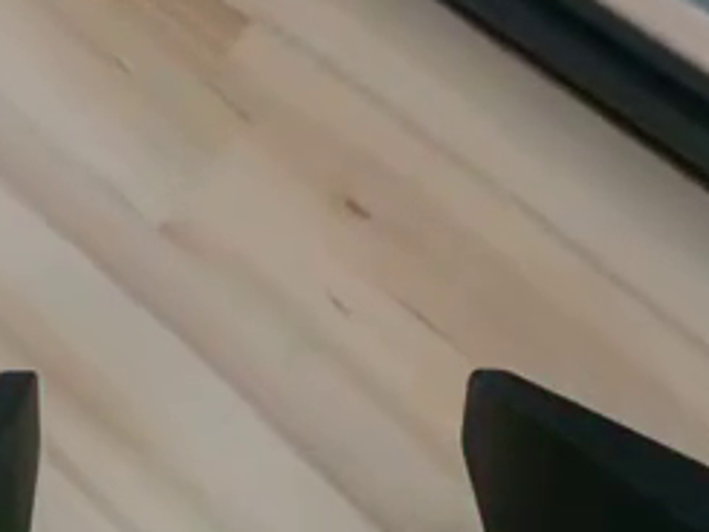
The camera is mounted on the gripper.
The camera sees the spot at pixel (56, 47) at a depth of 30.5 cm.
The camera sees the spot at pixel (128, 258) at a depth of 29.3 cm.
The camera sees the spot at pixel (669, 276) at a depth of 27.9 cm.
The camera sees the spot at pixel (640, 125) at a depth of 27.9 cm.
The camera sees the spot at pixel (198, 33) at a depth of 30.1 cm.
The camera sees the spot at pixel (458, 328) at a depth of 28.2 cm.
